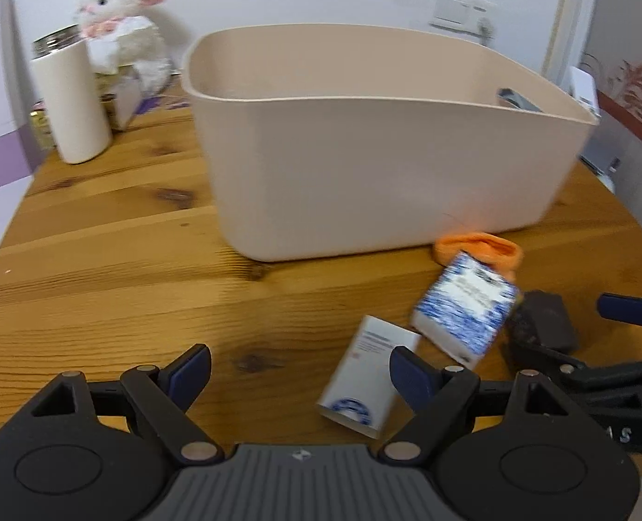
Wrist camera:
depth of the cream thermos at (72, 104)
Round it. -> Close to 26 centimetres.
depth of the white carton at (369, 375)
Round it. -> Close to 16 centimetres.
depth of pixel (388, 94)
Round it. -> Close to 34 centimetres.
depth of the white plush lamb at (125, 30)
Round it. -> Close to 33 centimetres.
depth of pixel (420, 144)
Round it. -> Close to 16 centimetres.
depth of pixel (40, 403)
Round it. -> Close to 6 centimetres.
